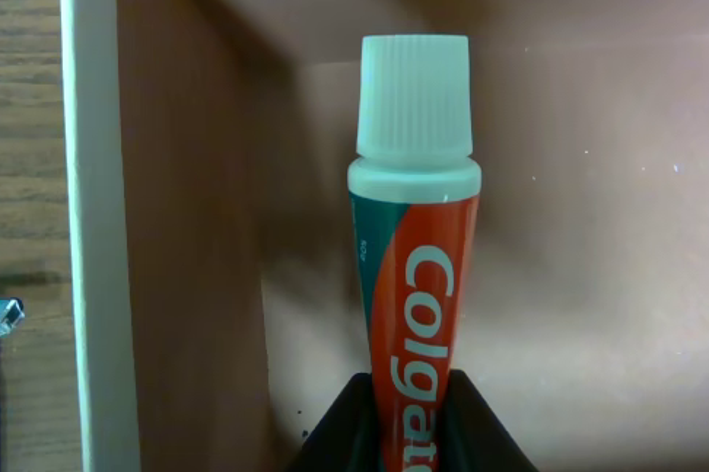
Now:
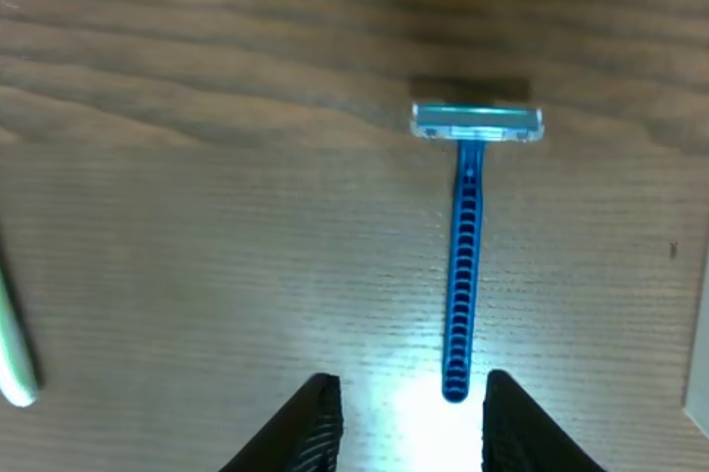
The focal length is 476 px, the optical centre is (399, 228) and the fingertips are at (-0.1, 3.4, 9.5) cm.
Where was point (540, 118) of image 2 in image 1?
[14, 304]
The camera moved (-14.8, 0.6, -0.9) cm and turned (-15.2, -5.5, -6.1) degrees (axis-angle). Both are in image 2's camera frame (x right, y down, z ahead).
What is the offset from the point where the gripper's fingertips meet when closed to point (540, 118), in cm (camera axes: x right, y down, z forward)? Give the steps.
In image 1: (14, 304)
Lens distortion: small
With the camera's turn undone = (14, 304) rotated by (15.2, 5.5, 6.1) degrees = (84, 140)
Shift in x = 84 - 540 = -456 px
Pixels from centre = 84 - 399 = -315 px
Depth = (focal length * move right - pixels from centre * move ahead) / shift = (476 * (-14.8) - (-315) * (-0.9)) / (-456) = (-7044.8 - 283.5) / (-456) = -7328.3 / (-456) = 16.1 cm
Right of the camera = (x - centre x) * depth / focal length = (540 - 399) * 16.1 / 476 = 4.8 cm
Down from the camera = (y - centre y) * depth / focal length = (118 - 228) * 16.1 / 476 = -3.7 cm
Offset = (right, down, depth) - fingertips = (4.8, -3.7, 16.1) - (-0.1, 3.4, 9.5) = (4.9, -7.1, 6.6) cm
Between the fingers? no
